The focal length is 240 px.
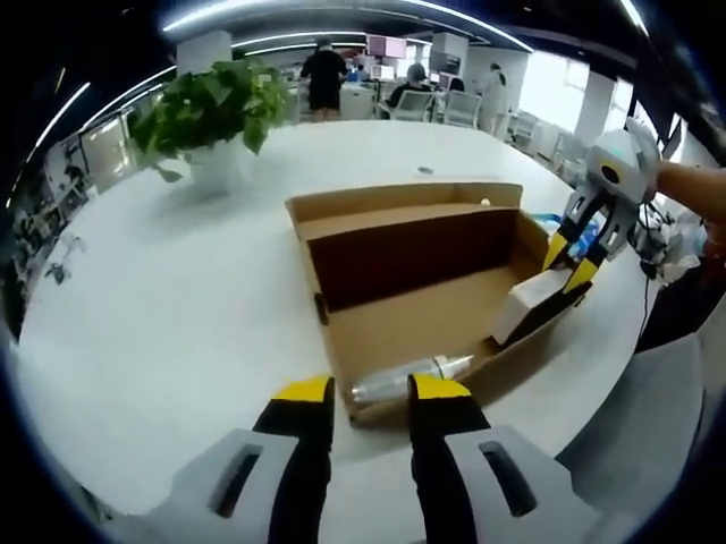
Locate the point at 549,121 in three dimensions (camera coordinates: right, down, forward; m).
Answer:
(3.592, -3.010, 3.140)

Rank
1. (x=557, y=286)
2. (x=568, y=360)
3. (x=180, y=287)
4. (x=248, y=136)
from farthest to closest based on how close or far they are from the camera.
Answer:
1. (x=248, y=136)
2. (x=180, y=287)
3. (x=568, y=360)
4. (x=557, y=286)

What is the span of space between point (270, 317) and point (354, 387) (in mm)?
129

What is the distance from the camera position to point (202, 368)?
196 millimetres

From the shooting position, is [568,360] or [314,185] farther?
[314,185]

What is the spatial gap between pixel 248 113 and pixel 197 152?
0.400 feet

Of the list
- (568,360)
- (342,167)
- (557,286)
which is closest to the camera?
(557,286)

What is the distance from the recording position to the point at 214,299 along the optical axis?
0.847 ft

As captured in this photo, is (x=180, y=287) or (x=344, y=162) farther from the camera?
(x=344, y=162)

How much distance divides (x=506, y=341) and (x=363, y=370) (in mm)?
149

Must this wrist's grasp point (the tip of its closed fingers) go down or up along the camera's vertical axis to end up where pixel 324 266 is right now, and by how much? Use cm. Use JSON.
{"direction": "up", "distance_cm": 5.4}

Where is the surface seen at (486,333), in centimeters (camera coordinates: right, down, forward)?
(13.2, 7.4, 25.0)

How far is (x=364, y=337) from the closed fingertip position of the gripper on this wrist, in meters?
0.120

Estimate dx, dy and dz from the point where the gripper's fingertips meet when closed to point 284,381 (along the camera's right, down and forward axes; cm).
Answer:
(-8.3, 5.7, 7.9)

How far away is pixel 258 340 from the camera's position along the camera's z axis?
23.0 cm

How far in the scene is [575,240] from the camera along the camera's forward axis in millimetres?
191

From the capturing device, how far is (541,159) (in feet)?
11.637

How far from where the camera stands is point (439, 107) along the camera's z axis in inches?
109.72

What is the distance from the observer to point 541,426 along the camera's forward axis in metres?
0.169

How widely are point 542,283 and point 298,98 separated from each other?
10.163 ft

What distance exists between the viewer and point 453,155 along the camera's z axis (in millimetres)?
661

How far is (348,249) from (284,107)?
428 mm

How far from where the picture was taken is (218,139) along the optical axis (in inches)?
12.99

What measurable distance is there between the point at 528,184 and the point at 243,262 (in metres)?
0.770

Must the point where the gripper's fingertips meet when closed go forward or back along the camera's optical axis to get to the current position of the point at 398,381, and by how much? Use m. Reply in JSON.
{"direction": "forward", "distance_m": 0.059}

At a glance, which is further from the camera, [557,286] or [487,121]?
[487,121]

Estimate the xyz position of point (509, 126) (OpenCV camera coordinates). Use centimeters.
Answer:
(257.9, -269.9, 335.4)
